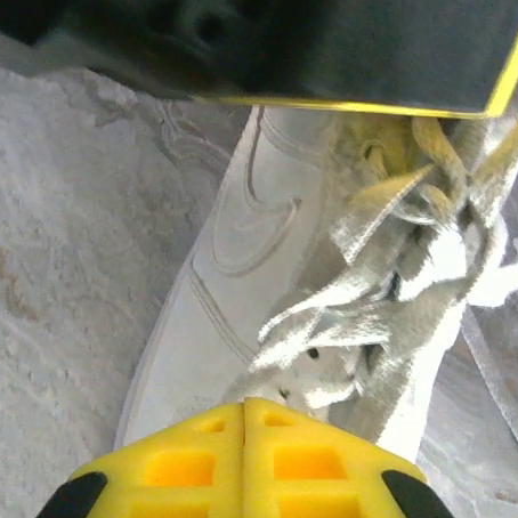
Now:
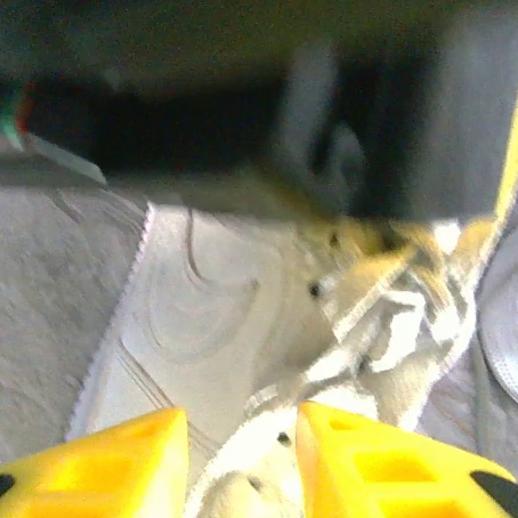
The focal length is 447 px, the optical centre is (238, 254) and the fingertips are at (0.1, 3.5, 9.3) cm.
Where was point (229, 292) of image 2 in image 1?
[276, 210]
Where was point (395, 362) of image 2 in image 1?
[418, 288]
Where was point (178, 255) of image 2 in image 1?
[241, 179]
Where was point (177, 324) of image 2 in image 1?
[232, 242]
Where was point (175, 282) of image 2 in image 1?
[235, 204]
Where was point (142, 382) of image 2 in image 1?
[200, 295]
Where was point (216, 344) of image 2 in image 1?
[261, 259]
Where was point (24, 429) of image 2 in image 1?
[115, 336]
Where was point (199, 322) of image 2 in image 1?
[249, 239]
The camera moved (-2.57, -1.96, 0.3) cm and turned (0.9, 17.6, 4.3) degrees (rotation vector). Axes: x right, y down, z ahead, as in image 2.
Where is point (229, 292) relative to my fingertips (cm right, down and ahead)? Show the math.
Same point in image 1: (276, 210)
Lens distortion: small
Corrected for the turn = (276, 210) rotated by (-0.9, -17.6, -4.3) degrees = (134, 219)
Disparity in x = 134 - 229 = -95 px
Pixels from centre = 134 - 238 = -104 px
Depth = (focal length · move right - pixels from centre · move ahead) / disparity = (447 · (-2.57) - (-104) · 0.3) / (-95) = (-1148.79 - (-31.2)) / (-95) = -1117.59 / (-95) = 11.8 cm
Right of the camera = (x - centre x) · depth / focal length = (229 - 238) · 11.8 / 447 = -0.2 cm
Down from the camera = (y - centre y) · depth / focal length = (292 - 254) · 11.8 / 447 = 1.0 cm
From the fingertips = (right, down, depth) - fingertips = (-0.2, 1.0, 11.8) - (0.1, 3.5, 9.3) = (-0.3, -2.5, 2.5) cm
Would the fingertips close on that exact spot? no
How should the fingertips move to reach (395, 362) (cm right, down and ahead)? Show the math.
Same point in image 1: (418, 288)
Lens distortion: small
Corrected for the turn = (418, 288) rotated by (-0.9, -17.6, -4.3) degrees = (274, 285)
Disparity in x = 274 - 395 = -121 px
Pixels from centre = 274 - 238 = 36 px
Depth = (focal length · move right - pixels from centre · move ahead) / disparity = (447 · (-2.57) - 36 · 0.3) / (-121) = (-1148.79 - 10.8) / (-121) = -1159.59 / (-121) = 9.6 cm
Right of the camera = (x - centre x) · depth / focal length = (395 - 238) · 9.6 / 447 = 3.4 cm
Down from the camera = (y - centre y) · depth / focal length = (362 - 254) · 9.6 / 447 = 2.3 cm
From the fingertips = (right, down, depth) - fingertips = (3.4, 2.3, 9.6) - (0.1, 3.5, 9.3) = (3.3, -1.2, 0.3) cm
Would the fingertips close on that exact spot? maybe
